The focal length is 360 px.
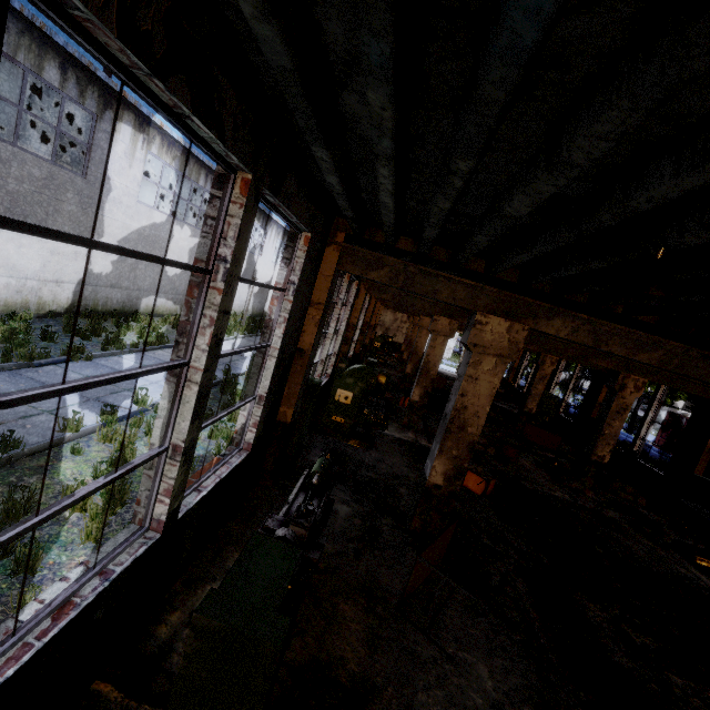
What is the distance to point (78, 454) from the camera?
18.5 feet

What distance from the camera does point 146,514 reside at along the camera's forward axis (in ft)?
10.2

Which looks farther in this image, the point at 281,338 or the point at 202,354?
the point at 281,338

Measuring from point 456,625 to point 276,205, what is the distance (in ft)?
17.9

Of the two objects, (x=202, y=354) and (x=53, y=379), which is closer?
(x=202, y=354)

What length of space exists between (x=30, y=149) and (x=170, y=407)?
33637 millimetres

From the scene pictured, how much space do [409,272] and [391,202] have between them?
2.26 meters

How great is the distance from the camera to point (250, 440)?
510 centimetres

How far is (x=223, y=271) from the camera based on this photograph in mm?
2854

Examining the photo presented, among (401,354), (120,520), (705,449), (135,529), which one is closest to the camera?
(135,529)

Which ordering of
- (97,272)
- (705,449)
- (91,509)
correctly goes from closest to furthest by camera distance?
(91,509) → (705,449) → (97,272)

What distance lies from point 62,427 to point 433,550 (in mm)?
6530

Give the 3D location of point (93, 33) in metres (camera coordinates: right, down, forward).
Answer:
(-1.05, -1.29, 1.42)

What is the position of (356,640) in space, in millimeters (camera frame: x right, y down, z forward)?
(18, 3120, 3877)

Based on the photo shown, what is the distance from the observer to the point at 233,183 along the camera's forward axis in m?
2.75

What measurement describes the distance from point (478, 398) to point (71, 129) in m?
28.4

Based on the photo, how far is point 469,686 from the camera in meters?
3.76

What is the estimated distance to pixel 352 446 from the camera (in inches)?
359

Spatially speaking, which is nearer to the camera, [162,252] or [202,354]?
[202,354]

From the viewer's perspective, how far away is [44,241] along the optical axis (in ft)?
37.4

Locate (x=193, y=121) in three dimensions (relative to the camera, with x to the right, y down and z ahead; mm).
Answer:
(-923, -1335, 2029)

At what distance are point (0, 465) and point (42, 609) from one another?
391 centimetres

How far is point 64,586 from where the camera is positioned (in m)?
2.47
